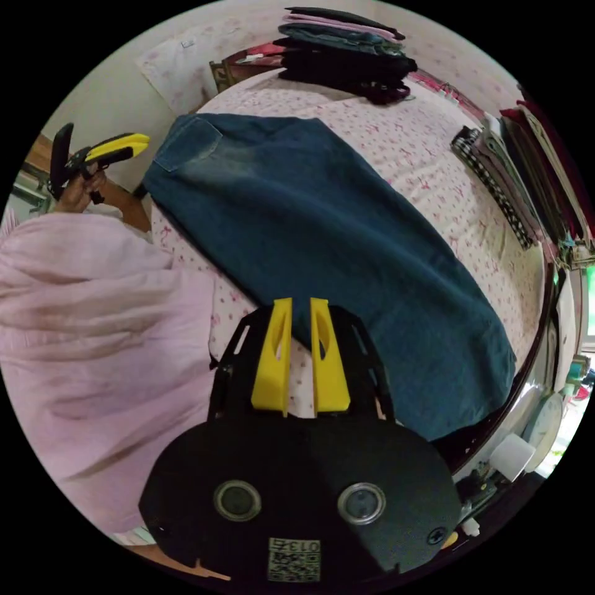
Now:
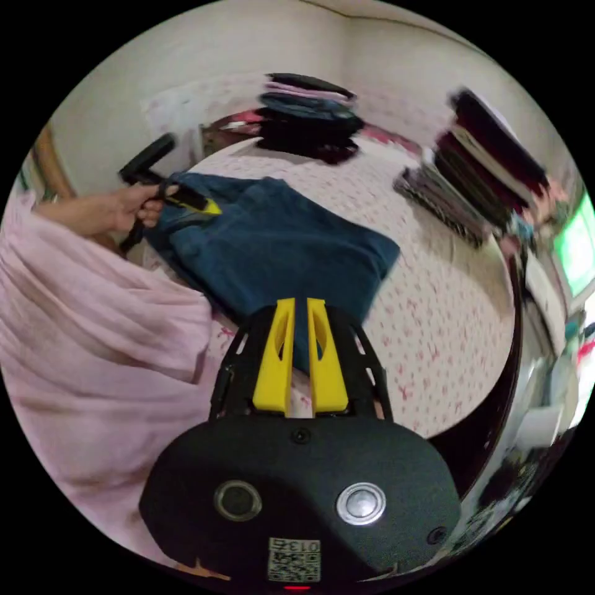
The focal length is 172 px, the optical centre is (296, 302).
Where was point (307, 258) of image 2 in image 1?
[349, 232]
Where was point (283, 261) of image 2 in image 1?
[320, 235]
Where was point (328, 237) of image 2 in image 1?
[377, 205]
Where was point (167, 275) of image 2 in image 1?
[178, 244]
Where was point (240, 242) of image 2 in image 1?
[264, 203]
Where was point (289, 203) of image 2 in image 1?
[327, 152]
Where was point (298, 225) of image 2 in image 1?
[340, 184]
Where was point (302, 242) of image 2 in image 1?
[344, 209]
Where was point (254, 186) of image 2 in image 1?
[281, 126]
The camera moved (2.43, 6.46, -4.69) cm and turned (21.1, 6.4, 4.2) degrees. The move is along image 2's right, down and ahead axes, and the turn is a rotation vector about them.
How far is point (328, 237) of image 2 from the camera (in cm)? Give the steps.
In image 1: (377, 205)
Lens distortion: too large to triangulate
Depth by eye ~ 31.5 cm
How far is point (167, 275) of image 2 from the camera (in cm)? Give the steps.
In image 1: (178, 244)
Lens distortion: too large to triangulate
Depth by eye ~ 29.7 cm
